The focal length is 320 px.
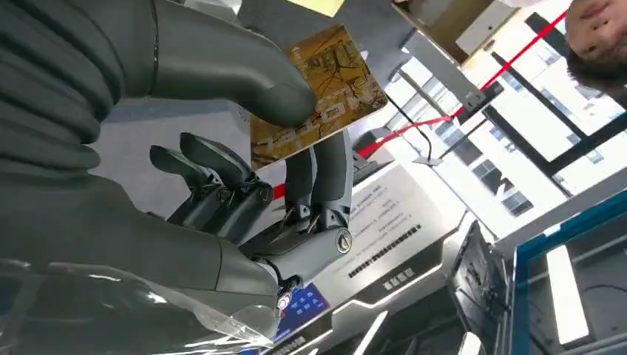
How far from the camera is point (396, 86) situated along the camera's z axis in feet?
13.556

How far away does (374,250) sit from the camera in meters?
4.972

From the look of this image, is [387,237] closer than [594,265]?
No

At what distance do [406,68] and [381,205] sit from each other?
6.328 feet

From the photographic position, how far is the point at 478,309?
8.288 feet

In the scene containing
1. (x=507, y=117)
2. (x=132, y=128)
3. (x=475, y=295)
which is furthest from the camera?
(x=507, y=117)

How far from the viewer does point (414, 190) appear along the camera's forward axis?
4.481m

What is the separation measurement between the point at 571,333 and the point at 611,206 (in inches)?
69.75

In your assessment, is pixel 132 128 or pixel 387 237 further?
pixel 387 237

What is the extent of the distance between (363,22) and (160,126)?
1.631 metres

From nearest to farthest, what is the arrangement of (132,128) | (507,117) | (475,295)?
1. (132,128)
2. (475,295)
3. (507,117)

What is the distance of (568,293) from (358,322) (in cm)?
367.0

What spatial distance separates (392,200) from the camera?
462.1cm

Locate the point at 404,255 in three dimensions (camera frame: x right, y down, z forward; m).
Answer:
(1.351, 1.147, 4.830)

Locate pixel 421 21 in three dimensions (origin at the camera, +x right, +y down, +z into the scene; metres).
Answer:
(0.902, -1.337, 2.677)

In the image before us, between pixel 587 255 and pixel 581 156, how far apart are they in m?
1.378

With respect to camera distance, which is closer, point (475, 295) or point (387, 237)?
point (475, 295)

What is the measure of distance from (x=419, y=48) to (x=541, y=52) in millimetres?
1990

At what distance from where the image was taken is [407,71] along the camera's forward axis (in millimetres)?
3895

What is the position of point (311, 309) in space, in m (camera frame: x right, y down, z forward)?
(-0.054, 2.310, 5.677)

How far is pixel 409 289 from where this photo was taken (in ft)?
16.580

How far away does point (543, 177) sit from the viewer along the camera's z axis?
4.234 meters

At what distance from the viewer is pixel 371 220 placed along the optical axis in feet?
15.804
